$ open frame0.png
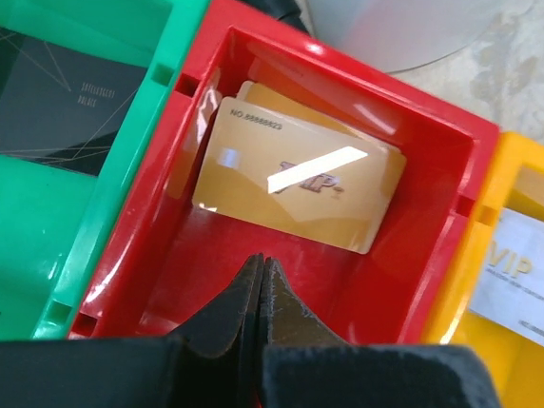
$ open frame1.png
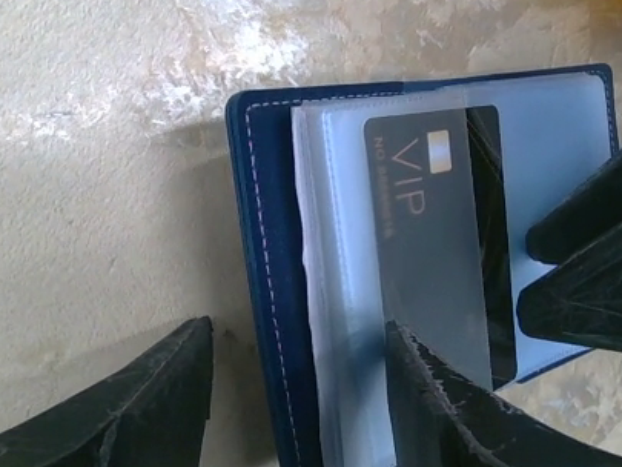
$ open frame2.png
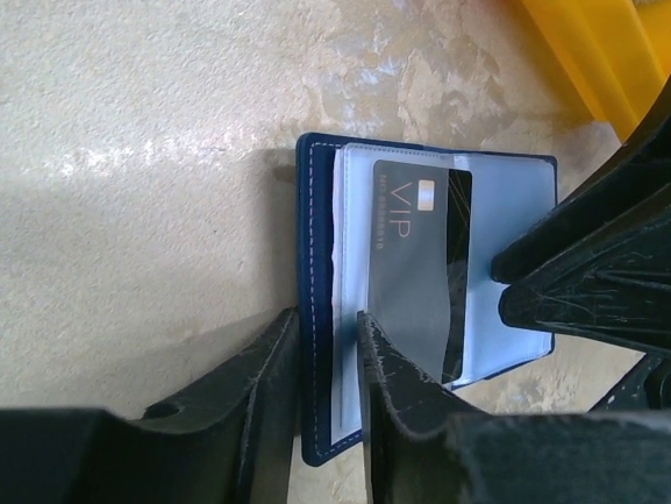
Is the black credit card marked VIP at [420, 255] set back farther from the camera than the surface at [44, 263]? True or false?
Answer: True.
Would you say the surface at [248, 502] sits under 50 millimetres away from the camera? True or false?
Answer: False.
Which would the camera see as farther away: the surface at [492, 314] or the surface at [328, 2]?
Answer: The surface at [492, 314].
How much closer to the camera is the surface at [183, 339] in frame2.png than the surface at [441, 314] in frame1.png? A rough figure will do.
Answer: 29 millimetres.
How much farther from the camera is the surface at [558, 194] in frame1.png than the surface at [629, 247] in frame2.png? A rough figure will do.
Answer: 55 millimetres.
